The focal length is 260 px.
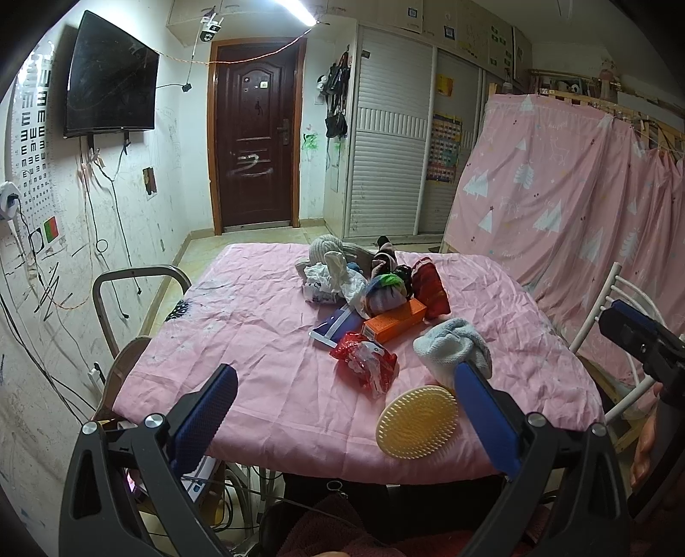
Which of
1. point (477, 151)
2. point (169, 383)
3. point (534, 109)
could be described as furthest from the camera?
point (477, 151)

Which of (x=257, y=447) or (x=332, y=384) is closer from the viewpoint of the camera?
(x=257, y=447)

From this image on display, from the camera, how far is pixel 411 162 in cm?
207.9

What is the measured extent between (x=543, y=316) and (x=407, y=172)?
6.936 feet

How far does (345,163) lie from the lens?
196.0cm

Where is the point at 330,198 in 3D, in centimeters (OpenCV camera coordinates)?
(-13.2, -91.3, 244.3)

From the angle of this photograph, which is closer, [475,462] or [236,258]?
[475,462]

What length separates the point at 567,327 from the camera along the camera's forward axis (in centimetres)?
102.5

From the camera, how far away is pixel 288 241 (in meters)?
2.415

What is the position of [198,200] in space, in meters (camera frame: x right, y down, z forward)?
(-1.459, -0.917, 2.238)

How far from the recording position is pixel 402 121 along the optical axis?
6.053ft

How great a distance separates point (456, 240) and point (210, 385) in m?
2.013

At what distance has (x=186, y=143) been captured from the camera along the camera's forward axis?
1.871 m

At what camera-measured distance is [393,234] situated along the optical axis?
245.7cm

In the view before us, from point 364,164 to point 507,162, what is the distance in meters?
1.129

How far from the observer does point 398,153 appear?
2006 millimetres

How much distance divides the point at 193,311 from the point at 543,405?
1.499 feet
